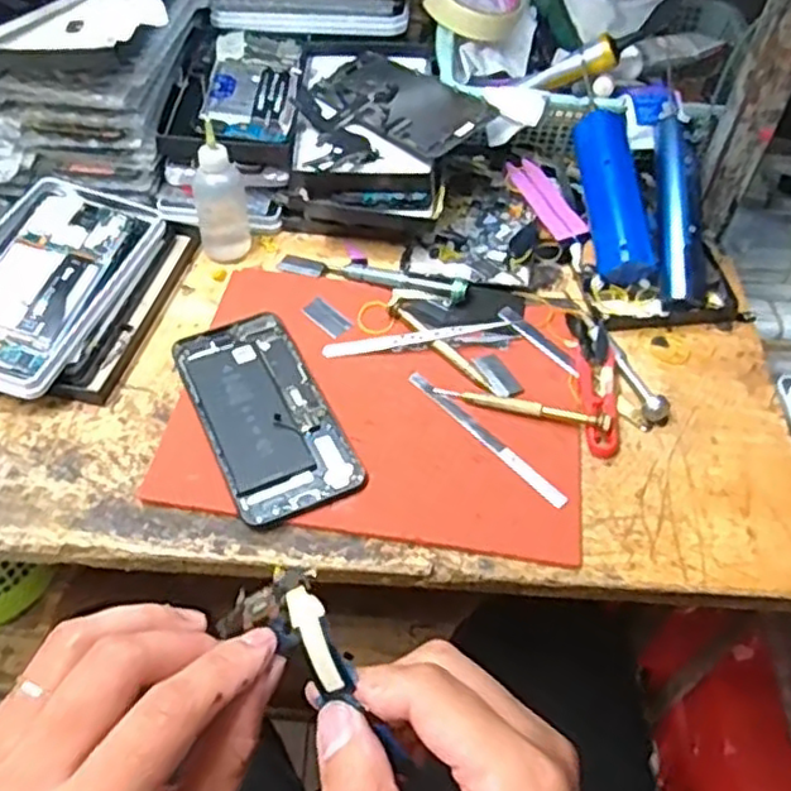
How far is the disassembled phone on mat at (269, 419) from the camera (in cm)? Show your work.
Edges: (229, 323), (308, 510)
Actual size parallel to the image plane ≈ 12.9 cm
Size in the image = √((308 - 229)² + (510 - 323)²) = 203 px
Focal length ≈ 790 px
Depth = focal length · actual size / size in the image = 790 · 12.9 / 203 = 50.2 cm
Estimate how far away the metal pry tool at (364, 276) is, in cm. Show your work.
Edges: (278, 265), (467, 294)
Actual size parallel to the image plane ≈ 14.1 cm
Size in the image = √((467 - 278)² + (294 - 265)²) = 191 px
Depth = focal length · actual size / size in the image = 790 · 14.1 / 191 = 58.3 cm
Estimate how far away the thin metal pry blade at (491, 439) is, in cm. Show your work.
Edges: (411, 373), (564, 505)
Actual size parallel to the image plane ≈ 12.7 cm
Size in the image = √((564 - 411)² + (505 - 373)²) = 202 px
Depth = focal length · actual size / size in the image = 790 · 12.7 / 202 = 49.7 cm
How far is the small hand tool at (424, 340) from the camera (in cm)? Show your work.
Edges: (322, 353), (506, 326)
Actual size parallel to the image plane ≈ 12.8 cm
Size in the image = √((506 - 322)² + (353 - 326)²) = 186 px
Depth = focal length · actual size / size in the image = 790 · 12.8 / 186 = 54.4 cm
